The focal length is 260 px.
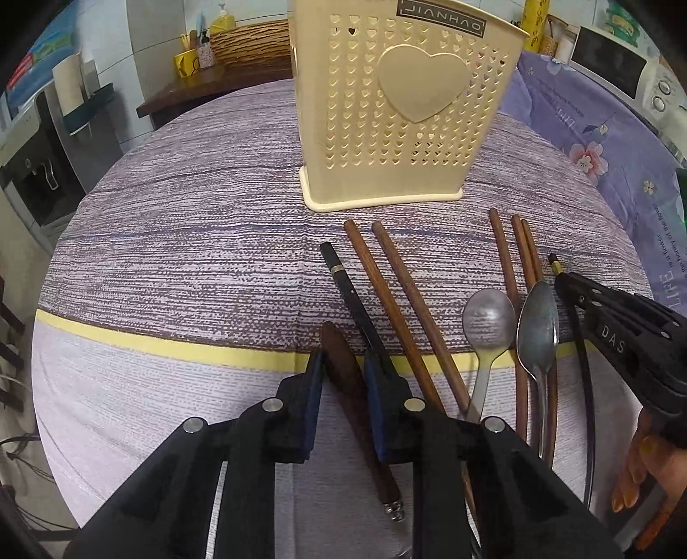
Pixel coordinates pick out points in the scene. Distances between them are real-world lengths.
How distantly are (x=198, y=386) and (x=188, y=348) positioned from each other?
2.4cm

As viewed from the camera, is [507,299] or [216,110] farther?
[216,110]

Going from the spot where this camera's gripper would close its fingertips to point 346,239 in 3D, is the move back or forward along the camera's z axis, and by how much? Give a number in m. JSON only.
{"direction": "forward", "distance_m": 0.041}

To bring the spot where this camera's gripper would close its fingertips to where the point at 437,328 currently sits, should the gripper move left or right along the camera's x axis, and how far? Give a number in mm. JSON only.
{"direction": "right", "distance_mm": 51}

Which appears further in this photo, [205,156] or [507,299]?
[205,156]

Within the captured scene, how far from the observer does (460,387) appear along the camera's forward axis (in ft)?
0.393

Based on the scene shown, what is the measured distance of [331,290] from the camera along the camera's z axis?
0.151 meters

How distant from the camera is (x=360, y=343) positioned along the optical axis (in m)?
0.136

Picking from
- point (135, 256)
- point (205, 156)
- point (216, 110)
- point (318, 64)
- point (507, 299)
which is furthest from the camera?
point (216, 110)

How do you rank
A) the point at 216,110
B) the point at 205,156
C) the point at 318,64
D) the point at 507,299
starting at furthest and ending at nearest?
the point at 216,110, the point at 205,156, the point at 507,299, the point at 318,64

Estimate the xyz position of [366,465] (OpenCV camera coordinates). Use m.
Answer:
(0.011, 0.083, 0.104)

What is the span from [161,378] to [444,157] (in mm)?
231

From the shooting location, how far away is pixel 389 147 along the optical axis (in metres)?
0.149

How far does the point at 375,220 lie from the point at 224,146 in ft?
0.642

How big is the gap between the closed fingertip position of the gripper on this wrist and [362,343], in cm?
1.3

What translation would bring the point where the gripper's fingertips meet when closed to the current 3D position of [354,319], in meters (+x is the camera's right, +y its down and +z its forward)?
(0.006, -0.018, 0.012)

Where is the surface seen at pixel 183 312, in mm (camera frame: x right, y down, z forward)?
(-98, 15, 140)

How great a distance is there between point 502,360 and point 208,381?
16.6 centimetres

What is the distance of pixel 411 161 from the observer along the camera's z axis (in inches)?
6.42

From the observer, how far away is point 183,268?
0.156 m

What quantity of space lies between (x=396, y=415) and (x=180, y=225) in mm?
200

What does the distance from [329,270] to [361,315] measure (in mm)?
35

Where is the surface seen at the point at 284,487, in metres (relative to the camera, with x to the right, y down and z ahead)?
(-0.028, 0.094, 0.096)

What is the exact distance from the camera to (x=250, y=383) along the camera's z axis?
4.80 inches

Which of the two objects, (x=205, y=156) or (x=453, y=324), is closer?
(x=453, y=324)

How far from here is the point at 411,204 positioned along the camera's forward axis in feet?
0.632

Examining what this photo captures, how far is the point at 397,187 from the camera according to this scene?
0.181m
